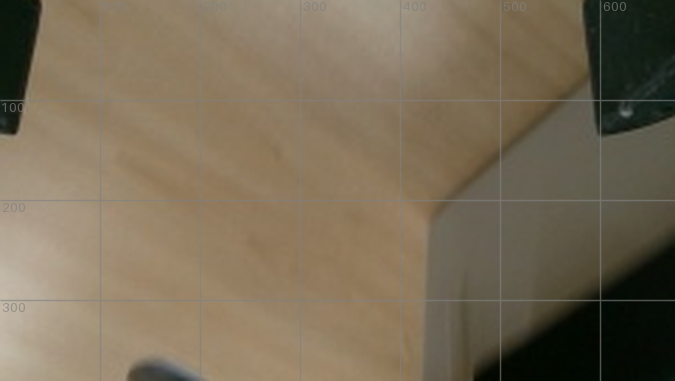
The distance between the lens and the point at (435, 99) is 23.8 cm.
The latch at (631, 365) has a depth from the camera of 12.7 cm.
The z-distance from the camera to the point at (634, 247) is 15.9 cm.
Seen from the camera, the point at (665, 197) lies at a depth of 16.0 cm.
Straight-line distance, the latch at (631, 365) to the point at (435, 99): 13.4 cm.
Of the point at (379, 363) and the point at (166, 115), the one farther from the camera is the point at (379, 363).
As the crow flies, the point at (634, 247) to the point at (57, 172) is 24.0 cm.
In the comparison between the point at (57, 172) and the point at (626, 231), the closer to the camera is the point at (626, 231).
